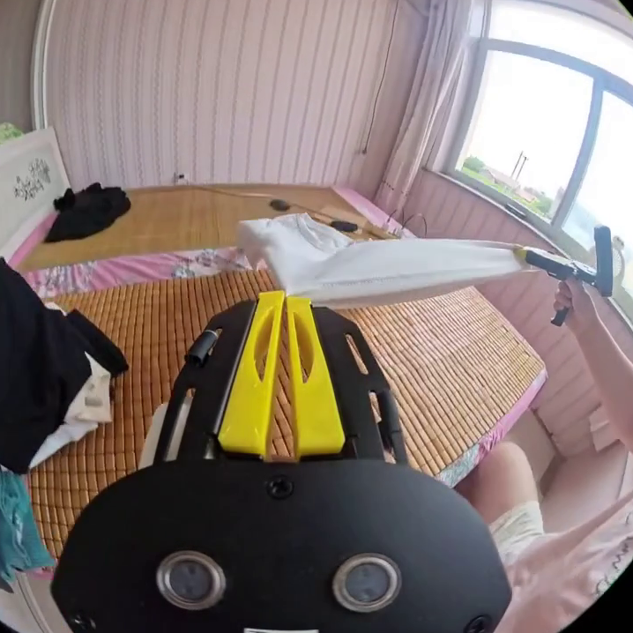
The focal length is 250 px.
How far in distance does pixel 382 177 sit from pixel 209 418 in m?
2.289

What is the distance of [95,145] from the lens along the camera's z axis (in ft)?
3.102

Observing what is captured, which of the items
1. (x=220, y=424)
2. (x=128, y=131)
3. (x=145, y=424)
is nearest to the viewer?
(x=220, y=424)

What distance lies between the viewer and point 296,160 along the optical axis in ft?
5.220

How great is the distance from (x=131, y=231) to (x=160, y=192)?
545mm

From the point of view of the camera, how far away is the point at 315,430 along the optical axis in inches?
2.65

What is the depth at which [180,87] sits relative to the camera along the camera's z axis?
0.982 metres

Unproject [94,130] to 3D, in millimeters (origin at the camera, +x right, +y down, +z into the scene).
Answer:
(-1433, -1196, 890)

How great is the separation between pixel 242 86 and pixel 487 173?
75.01 inches

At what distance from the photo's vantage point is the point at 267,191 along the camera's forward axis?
1.476 meters

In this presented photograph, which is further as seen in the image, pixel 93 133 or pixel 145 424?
pixel 93 133

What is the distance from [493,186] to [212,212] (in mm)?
1949

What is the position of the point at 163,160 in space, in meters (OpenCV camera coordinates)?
(-1.003, -1.025, 1.235)

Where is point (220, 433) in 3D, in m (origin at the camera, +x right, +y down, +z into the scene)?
(-0.026, 0.034, 0.063)

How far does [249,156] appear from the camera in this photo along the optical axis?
1.459 metres

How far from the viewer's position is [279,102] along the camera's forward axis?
129.2cm

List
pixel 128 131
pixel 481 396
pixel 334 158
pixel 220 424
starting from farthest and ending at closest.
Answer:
pixel 334 158
pixel 128 131
pixel 481 396
pixel 220 424

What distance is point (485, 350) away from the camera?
2.900 feet

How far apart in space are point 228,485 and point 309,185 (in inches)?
77.01

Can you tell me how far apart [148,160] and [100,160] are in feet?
1.169

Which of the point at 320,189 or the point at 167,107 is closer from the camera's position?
the point at 167,107

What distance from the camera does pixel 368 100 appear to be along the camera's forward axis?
4.770ft

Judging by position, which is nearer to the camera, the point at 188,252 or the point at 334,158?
the point at 188,252
